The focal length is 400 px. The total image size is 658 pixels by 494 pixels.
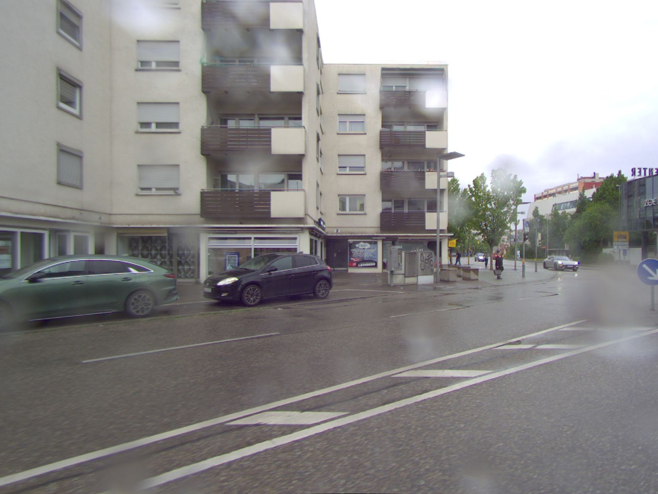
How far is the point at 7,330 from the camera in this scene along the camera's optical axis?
27.0 feet

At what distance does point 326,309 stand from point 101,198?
542 inches

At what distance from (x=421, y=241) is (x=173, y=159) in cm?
1701

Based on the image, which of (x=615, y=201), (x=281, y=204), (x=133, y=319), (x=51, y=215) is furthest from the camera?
(x=615, y=201)

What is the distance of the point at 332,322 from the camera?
32053 millimetres

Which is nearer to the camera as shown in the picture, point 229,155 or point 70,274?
point 70,274

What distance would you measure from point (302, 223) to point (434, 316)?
11.0 meters

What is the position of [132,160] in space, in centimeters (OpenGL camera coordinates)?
(-902, 382, -1939)

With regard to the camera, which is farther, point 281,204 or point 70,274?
point 281,204

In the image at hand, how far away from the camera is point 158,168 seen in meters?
19.4

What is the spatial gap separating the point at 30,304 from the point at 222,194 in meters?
10.8

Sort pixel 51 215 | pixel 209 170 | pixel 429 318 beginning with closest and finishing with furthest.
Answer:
1. pixel 429 318
2. pixel 51 215
3. pixel 209 170

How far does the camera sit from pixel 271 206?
61.1 feet

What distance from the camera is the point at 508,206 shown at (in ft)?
117

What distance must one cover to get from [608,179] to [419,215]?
66.3 metres

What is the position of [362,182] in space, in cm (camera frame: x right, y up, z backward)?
(239, 439, -2877)

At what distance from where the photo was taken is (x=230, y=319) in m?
11.4

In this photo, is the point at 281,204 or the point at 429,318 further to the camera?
the point at 281,204

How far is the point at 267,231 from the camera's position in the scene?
62.5ft

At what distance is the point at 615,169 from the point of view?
242ft

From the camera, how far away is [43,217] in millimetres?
15340

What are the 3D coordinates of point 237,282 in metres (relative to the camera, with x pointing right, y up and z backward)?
(-2.55, -0.96, -11.56)

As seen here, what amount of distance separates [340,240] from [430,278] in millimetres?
13932
